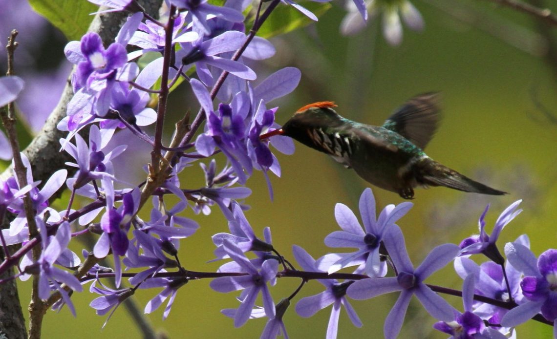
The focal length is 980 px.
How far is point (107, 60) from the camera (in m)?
0.240
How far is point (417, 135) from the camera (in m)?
0.356
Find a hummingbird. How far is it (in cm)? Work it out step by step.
Position in the image: (381, 146)
Edge pixels: (261, 136), (505, 192)
Apparent span = √((505 - 261)² + (192 - 136)²) = 250 px
Physical span ≈ 8.1 cm
Depth = focal length · physical span / apparent span = 980 · 8.1 / 250 = 31.8 cm
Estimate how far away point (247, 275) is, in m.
0.258
